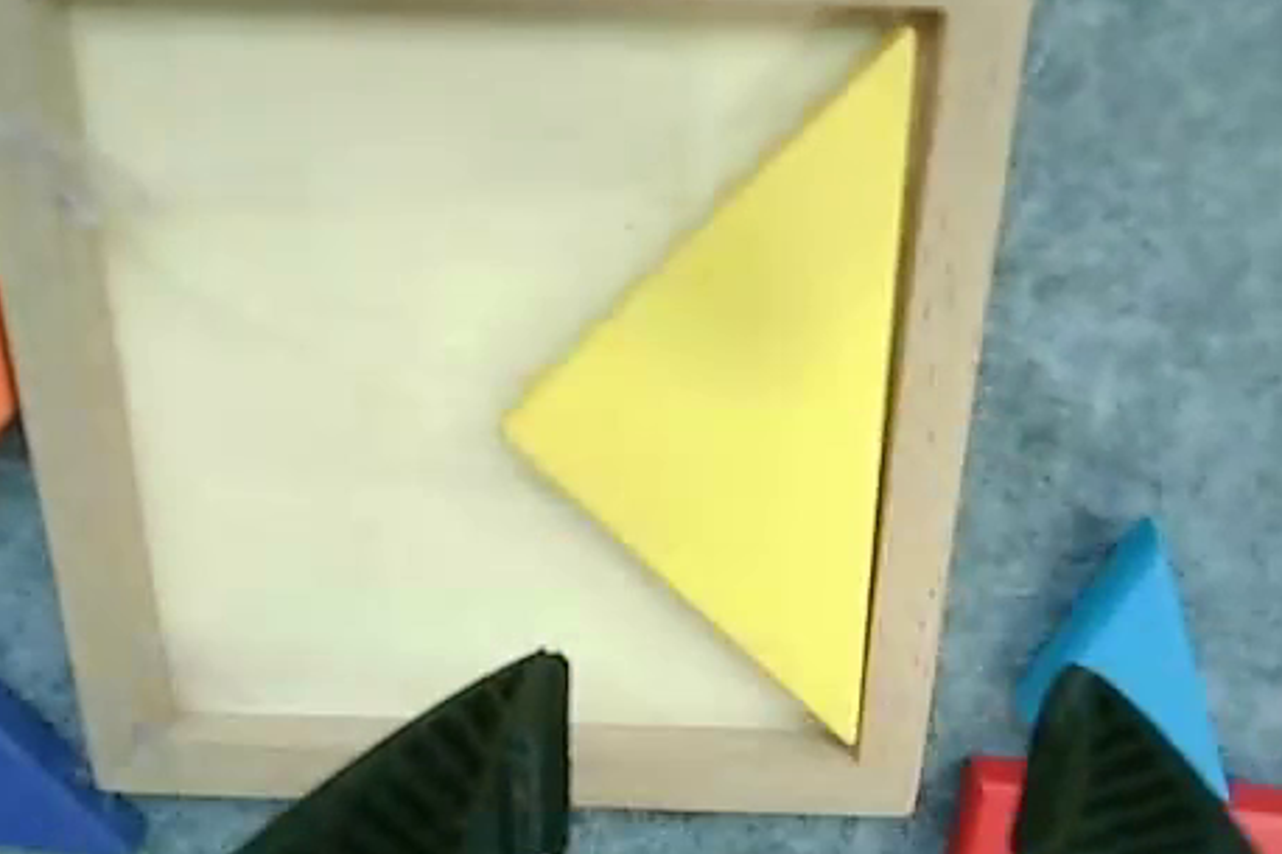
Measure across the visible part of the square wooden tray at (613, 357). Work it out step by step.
Actual size: about 12.1 cm
Edges: (6, 337), (974, 369)
Size in the image = sqrt((974 - 6)^2 + (369 - 337)^2) = 969 px
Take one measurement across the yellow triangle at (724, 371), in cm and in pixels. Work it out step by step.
Actual size: about 4.1 cm
Edges: (564, 356), (890, 388)
Size in the image = sqrt((890 - 564)^2 + (388 - 356)^2) = 328 px
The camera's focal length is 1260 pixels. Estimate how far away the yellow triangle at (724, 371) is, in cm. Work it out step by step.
Depth = focal length * actual size / size in the image = 1260 * 4.1 / 328 = 15.8 cm
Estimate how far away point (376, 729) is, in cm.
18.5
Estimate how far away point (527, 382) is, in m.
0.166
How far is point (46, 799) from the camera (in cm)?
18.7
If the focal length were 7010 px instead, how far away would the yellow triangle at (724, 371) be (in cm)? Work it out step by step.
Depth = focal length * actual size / size in the image = 7010 * 4.1 / 328 = 87.6 cm
